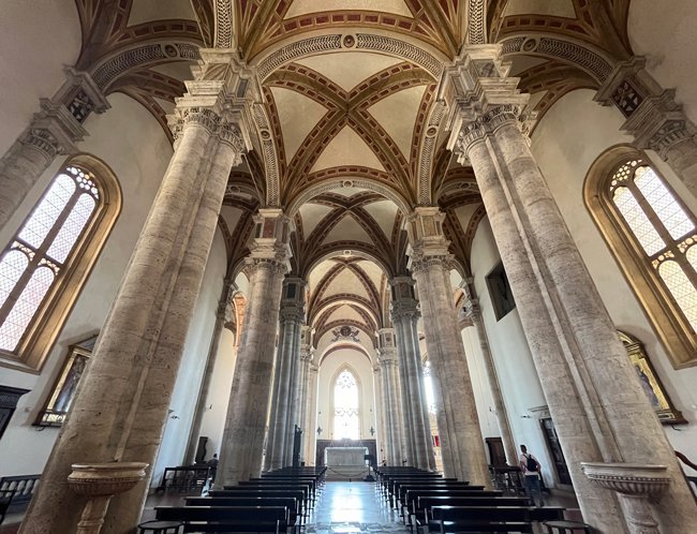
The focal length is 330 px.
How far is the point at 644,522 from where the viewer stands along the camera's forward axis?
2.93 metres

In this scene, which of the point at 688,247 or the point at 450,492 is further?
the point at 688,247

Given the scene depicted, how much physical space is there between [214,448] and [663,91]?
70.0 feet

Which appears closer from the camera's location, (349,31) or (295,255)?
(349,31)

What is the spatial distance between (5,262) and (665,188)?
14312 mm

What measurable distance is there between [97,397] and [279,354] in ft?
38.3

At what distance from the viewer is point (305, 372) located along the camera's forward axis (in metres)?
20.8

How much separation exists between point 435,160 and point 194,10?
8.16 meters

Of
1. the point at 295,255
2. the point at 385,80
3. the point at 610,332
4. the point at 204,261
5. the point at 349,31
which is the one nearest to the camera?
the point at 610,332

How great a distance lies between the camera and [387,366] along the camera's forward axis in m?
20.4

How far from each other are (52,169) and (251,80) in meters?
4.99

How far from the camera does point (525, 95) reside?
19.5 ft

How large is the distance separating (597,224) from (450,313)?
14.6 ft

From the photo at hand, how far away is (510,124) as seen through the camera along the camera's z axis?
579 centimetres

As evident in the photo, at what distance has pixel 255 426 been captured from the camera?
8.34 meters

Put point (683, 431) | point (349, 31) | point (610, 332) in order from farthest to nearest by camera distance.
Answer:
point (349, 31) > point (683, 431) > point (610, 332)

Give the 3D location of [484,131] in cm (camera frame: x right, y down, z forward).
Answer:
(246, -246, 600)

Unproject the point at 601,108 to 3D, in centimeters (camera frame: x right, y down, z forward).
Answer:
(670, -420, 880)

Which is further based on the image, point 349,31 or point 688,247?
point 349,31

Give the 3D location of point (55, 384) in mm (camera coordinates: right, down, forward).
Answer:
(-6578, 2633, 7434)

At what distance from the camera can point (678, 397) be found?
6848mm

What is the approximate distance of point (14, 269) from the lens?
6988mm

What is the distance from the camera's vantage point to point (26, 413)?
273 inches
